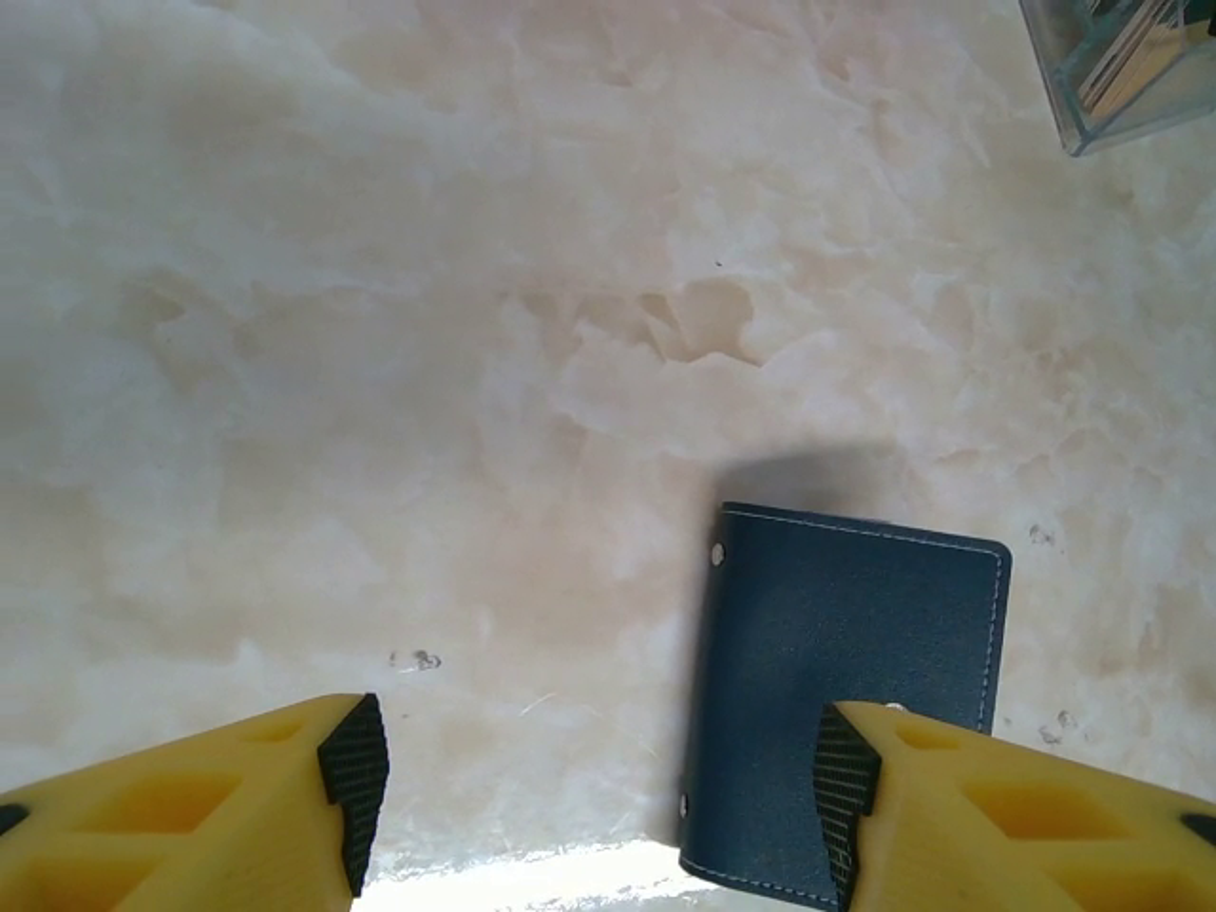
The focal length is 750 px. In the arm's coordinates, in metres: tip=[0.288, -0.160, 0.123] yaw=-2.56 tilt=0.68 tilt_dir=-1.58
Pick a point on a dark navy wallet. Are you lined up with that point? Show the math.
Dark navy wallet: at (829, 608)
Where the gripper would land, going straight down: (425, 628)
Offset right in the image ≈ 0.106 m
Offset up in the image ≈ 0.005 m
Image right, in the arm's axes = (cos(yaw), sin(yaw)) = (cos(-2.56), sin(-2.56)) = (-0.836, -0.549)
Image up, in the arm's axes = (-sin(yaw), cos(yaw)) = (0.549, -0.836)
Move = offset right × image right + offset up × image up = 0.106 × (-0.836, -0.549) + 0.005 × (0.549, -0.836) = (-0.086, -0.062) m
Goal = tip + move = (0.288, -0.160) + (-0.086, -0.062) = (0.202, -0.222) m
Length of the move = √((-0.086)² + (-0.062)²) = 0.106 m
Lined up (within 0.02 m)? 0.106 ≥ 0.02, so no
